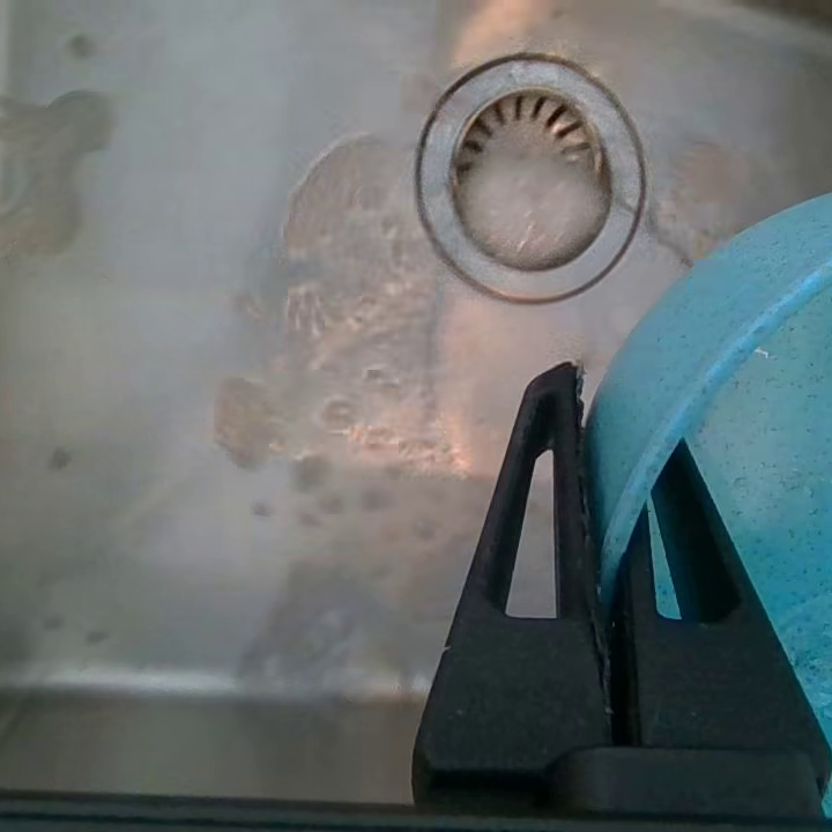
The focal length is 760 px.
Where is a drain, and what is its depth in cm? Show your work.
Pixel: (527, 154)
Edges: (475, 71), (584, 288)
Size in pixels = sqrt((584 - 475)^2 + (288 - 71)^2) = 243 px
Actual size: about 11.4 cm
Depth = focal length * actual size / size in pixels = 760 * 11.4 / 243 = 35.7 cm
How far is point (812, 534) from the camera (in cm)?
15.3
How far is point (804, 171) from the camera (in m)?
0.405
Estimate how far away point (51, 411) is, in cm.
31.6
